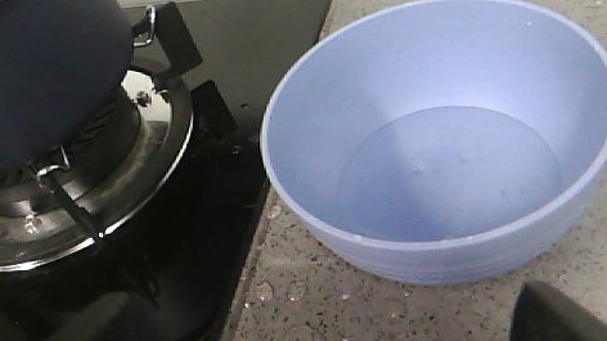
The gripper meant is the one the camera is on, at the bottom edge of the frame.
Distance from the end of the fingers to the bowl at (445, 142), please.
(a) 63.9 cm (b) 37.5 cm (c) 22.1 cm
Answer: (c) 22.1 cm
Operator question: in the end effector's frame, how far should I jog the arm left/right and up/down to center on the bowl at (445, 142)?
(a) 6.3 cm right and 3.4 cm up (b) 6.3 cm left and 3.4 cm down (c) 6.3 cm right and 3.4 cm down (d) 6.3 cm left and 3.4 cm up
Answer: (c) 6.3 cm right and 3.4 cm down
